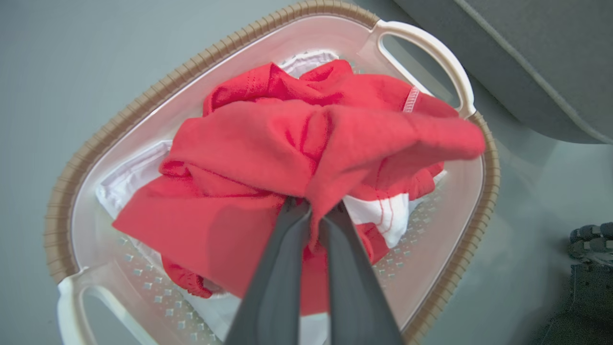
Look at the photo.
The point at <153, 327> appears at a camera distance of 135 millimetres.
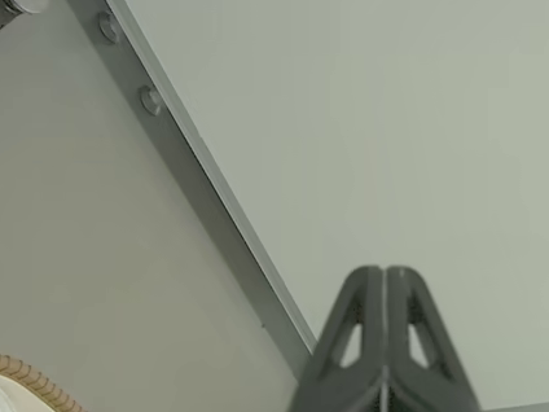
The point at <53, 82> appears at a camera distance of 708 millimetres.
